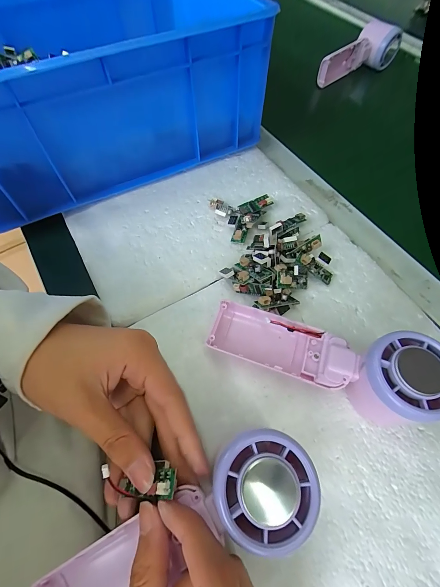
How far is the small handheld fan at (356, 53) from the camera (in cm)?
45.9
